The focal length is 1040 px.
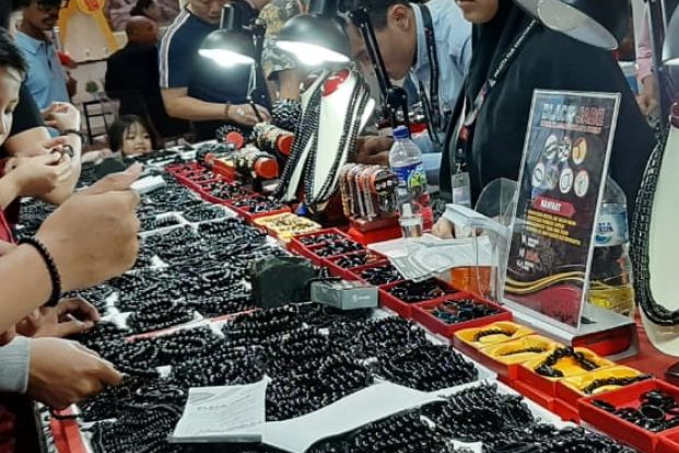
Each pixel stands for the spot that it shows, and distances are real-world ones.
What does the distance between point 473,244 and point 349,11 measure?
159 cm

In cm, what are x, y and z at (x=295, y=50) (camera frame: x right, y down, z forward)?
(-16, -62, 371)

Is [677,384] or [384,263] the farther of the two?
[384,263]

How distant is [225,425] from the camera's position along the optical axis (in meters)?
1.87

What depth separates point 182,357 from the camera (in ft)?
7.74

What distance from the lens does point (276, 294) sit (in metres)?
2.63

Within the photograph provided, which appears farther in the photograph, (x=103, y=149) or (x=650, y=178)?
(x=103, y=149)

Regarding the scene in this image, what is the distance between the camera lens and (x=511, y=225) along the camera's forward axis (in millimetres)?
2278

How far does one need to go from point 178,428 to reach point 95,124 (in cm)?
793

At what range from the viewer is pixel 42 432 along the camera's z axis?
7.07ft

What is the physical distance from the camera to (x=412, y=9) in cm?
401

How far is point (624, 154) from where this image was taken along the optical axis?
7.29 feet

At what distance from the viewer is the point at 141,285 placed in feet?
10.2

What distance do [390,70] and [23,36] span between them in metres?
2.64

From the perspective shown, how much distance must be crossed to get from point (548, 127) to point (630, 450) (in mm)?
828

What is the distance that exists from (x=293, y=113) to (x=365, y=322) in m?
2.18

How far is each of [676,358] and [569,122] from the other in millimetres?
532

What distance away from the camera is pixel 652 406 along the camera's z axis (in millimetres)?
1644

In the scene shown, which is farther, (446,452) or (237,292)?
(237,292)

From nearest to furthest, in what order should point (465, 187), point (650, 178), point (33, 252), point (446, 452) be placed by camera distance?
1. point (33, 252)
2. point (446, 452)
3. point (650, 178)
4. point (465, 187)

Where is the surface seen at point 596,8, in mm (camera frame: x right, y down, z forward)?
(459, -390, 1840)

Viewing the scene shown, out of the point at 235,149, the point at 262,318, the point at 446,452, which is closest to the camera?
the point at 446,452

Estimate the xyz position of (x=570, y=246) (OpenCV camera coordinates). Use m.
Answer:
(0.45, 0.04, 2.04)
